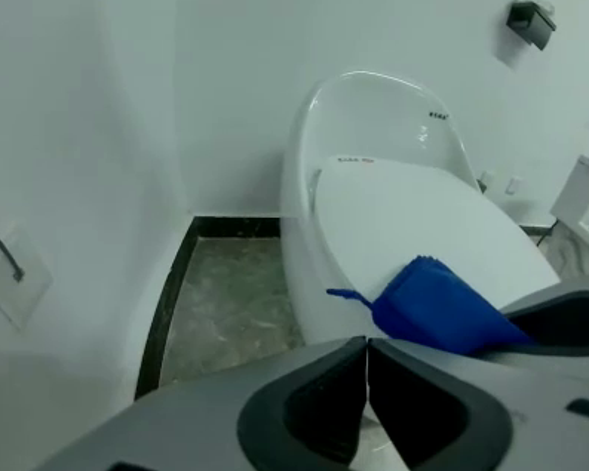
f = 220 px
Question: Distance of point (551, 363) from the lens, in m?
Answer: 0.054

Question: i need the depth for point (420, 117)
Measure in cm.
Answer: 39.9

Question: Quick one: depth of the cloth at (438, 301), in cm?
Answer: 11.7

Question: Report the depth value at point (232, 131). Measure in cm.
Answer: 67.4

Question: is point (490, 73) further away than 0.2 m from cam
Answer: yes

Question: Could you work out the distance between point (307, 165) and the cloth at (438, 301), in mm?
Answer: 285

